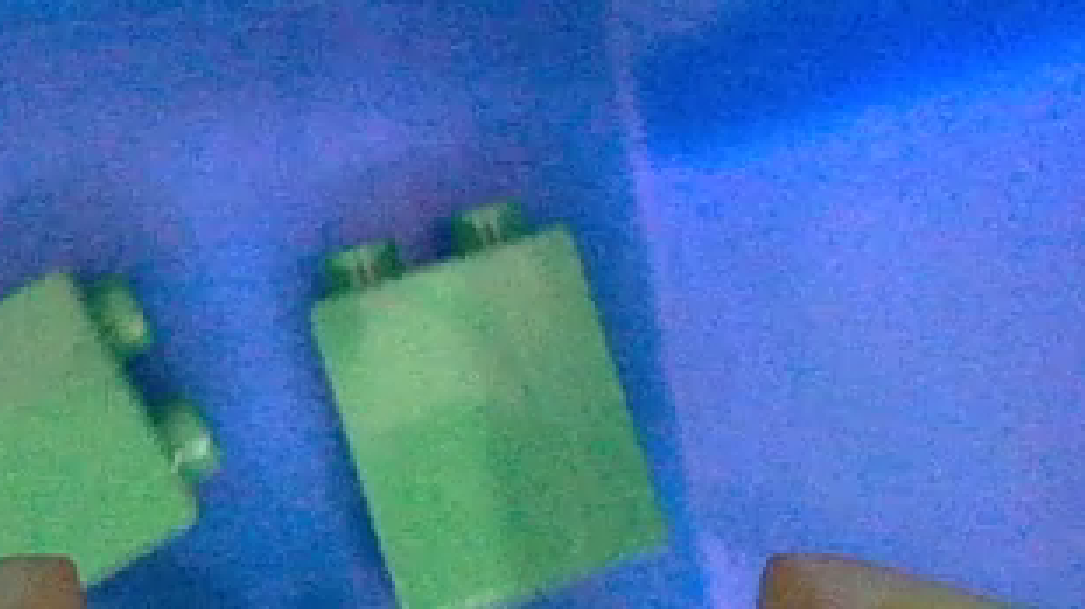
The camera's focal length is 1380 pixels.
Prompt: teleop here, will the green lego at (470, 365) fit between the pads at 2 in open?
A: Yes
B: No
Response: A

